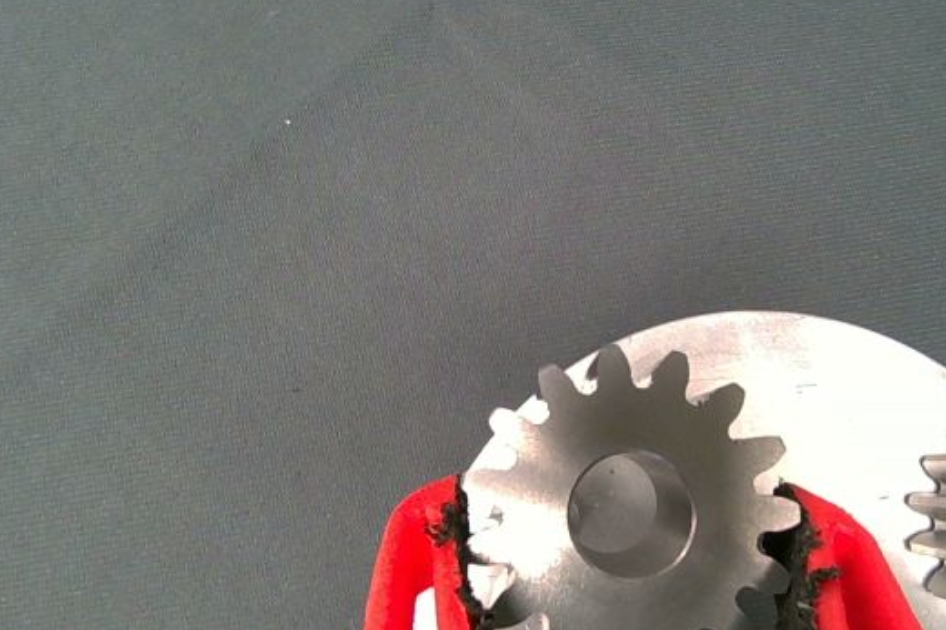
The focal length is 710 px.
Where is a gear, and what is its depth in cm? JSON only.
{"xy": [652, 461], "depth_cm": 8.8}
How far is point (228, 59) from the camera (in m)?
0.15
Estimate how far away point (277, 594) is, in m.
0.14
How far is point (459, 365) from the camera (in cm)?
14.4
